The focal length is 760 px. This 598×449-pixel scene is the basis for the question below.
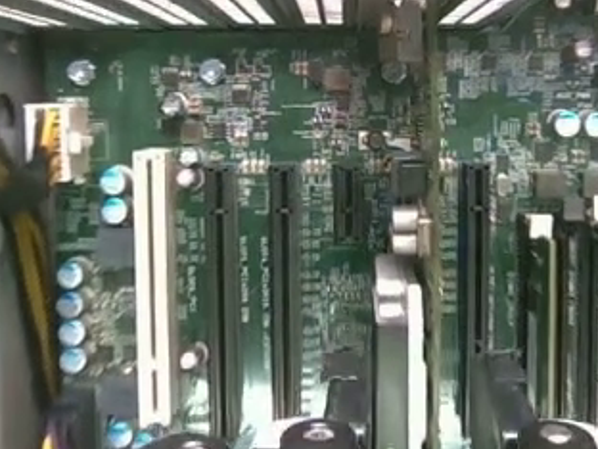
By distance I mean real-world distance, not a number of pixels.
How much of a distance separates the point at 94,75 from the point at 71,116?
23mm

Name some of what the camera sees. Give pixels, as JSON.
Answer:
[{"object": "gpu", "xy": [399, 342]}]

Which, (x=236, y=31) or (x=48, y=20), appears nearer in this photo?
(x=48, y=20)

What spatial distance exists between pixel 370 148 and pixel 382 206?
0.063 ft

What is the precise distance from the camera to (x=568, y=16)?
0.231m

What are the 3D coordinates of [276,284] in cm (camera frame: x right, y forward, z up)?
(-0.7, 25.2, -1.9)

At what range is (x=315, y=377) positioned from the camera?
0.255 meters

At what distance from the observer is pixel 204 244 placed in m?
0.251

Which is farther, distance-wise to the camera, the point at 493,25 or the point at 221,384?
the point at 221,384

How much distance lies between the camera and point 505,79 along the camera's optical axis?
9.36 inches

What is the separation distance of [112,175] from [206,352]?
0.065 m

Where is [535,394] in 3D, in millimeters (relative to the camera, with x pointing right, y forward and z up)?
(78, 247, -56)

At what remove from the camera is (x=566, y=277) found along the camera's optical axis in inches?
9.56

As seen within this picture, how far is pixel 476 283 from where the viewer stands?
0.244 meters

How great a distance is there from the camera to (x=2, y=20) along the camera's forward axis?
209mm

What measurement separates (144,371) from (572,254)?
0.141 metres

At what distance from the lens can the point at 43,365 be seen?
0.835 feet
